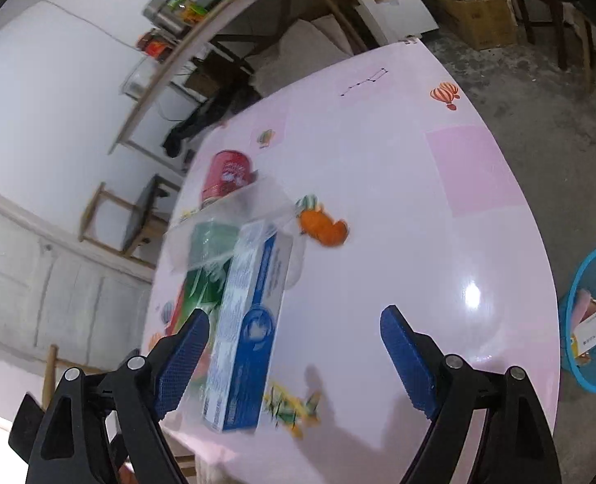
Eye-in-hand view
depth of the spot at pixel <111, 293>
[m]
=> 1.379 m
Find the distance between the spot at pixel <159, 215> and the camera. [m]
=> 1.534 m
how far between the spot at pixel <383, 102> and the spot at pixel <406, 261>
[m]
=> 0.201 m
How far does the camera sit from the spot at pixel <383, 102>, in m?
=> 0.257 m
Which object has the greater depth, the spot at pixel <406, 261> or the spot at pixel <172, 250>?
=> The spot at pixel <172, 250>
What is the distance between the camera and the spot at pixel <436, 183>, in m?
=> 0.181 m
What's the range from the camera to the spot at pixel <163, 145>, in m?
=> 1.067 m
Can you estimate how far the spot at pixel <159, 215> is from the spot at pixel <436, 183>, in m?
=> 1.724 m
